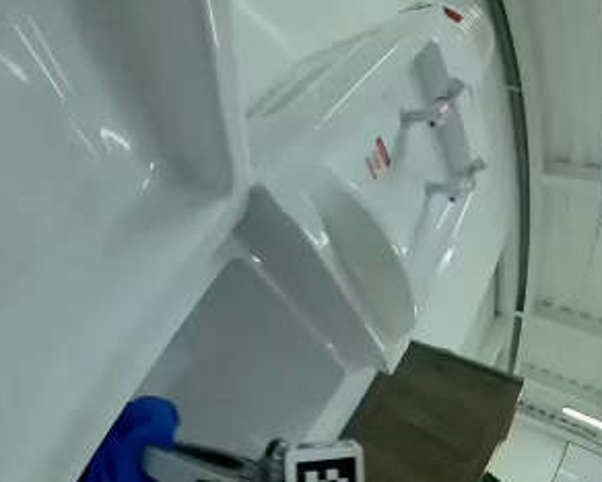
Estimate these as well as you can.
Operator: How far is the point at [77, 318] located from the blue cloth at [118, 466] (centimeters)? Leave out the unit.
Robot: 15.7
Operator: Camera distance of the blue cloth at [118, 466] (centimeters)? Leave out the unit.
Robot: 18.5
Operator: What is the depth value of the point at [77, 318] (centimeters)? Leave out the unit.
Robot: 13.9
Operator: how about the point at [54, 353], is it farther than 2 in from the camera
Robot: Yes.
